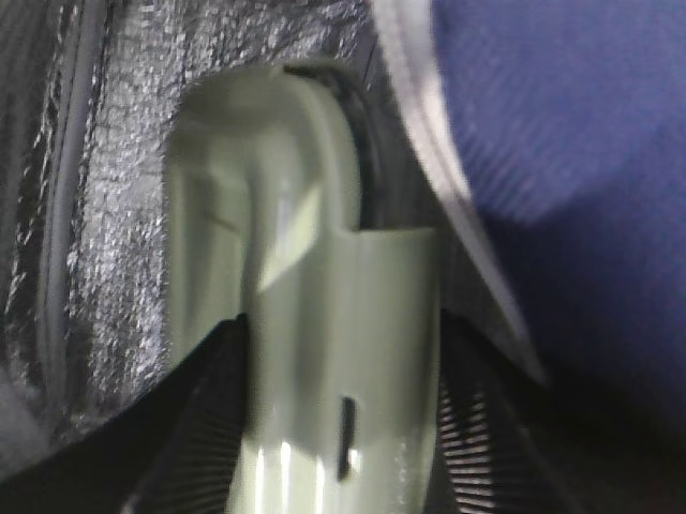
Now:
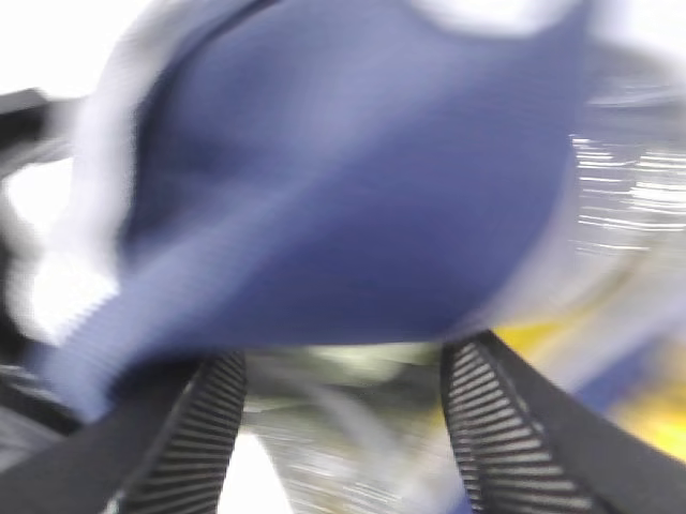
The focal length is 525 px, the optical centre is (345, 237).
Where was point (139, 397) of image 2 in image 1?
on the gripper
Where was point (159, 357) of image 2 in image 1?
moved
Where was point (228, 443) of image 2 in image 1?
on the gripper
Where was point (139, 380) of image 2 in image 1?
on the gripper
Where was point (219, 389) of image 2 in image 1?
on the gripper
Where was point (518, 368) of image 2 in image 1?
on the gripper
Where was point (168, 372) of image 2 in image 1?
on the gripper
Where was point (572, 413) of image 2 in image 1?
on the gripper
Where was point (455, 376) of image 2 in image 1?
on the gripper
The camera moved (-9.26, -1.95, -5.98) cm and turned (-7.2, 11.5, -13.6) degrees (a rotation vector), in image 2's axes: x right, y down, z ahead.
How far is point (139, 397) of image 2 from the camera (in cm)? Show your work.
Match in image 1: it moves with the camera, so can't triangulate
Depth by eye: about 8.3 cm
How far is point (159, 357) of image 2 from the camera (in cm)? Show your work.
Match in image 1: it moved, so can't triangulate
Depth by eye: about 9.2 cm
